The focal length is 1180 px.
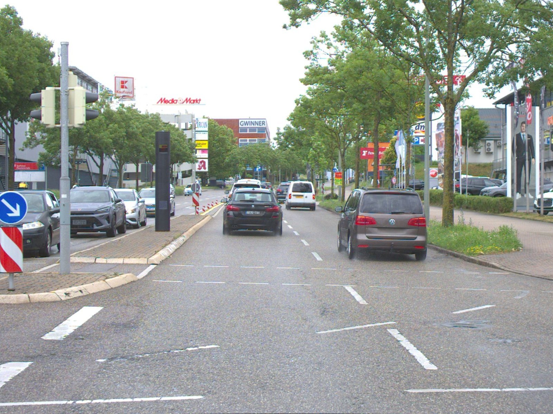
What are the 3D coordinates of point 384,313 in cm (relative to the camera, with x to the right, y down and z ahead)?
(136, 132, 1487)

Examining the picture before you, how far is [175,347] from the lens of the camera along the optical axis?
1134 centimetres

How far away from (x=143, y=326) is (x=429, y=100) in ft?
114

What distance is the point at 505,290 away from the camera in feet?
63.0

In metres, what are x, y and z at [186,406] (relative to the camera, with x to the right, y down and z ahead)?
(-0.62, 1.38, 8.21)

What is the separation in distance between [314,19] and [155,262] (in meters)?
14.2

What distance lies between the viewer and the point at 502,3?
30467 mm

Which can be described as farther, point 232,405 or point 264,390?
point 264,390

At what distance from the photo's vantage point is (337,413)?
8115mm

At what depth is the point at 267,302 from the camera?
52.5 feet

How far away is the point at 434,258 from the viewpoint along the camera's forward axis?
25788mm

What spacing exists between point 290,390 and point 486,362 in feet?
8.12

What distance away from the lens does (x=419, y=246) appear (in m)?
25.2

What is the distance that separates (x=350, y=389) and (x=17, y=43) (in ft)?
179

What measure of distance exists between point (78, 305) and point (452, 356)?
5.66 metres

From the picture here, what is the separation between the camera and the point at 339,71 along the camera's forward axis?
55.0 metres

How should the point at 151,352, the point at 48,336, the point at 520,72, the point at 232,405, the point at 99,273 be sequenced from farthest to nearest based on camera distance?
the point at 520,72, the point at 99,273, the point at 48,336, the point at 151,352, the point at 232,405

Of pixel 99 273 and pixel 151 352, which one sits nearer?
pixel 151 352

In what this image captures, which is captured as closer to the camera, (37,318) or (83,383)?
(83,383)

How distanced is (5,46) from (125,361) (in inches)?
1978

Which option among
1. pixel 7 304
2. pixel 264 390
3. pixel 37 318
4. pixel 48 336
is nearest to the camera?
pixel 264 390

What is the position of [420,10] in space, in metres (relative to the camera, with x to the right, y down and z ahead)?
(4.63, -6.26, 37.99)

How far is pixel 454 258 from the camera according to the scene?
2708 cm
